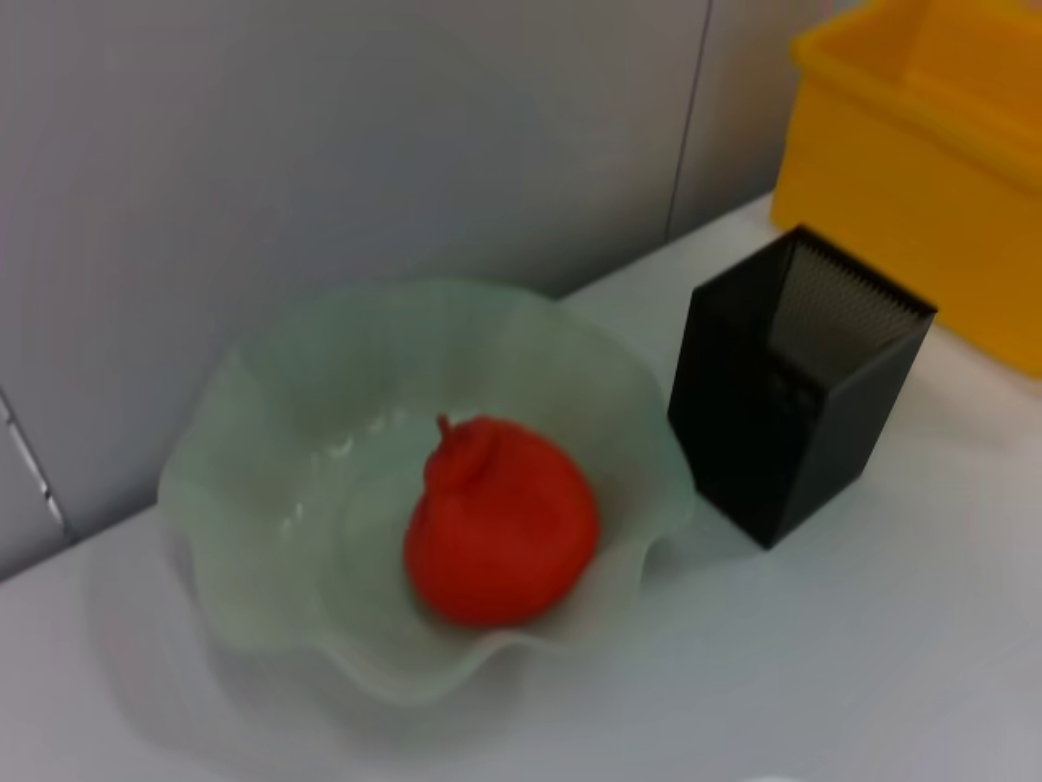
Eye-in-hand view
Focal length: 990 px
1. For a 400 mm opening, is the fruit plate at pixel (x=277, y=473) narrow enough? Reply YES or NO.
YES.
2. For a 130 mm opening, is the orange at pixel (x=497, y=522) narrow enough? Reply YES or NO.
YES.
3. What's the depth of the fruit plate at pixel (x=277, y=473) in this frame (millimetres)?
About 457 mm.
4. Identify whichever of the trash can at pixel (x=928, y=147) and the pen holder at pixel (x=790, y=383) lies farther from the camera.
The trash can.
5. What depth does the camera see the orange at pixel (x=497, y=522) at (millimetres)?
About 398 mm.
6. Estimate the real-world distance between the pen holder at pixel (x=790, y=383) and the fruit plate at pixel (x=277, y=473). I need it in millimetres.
About 231 mm.
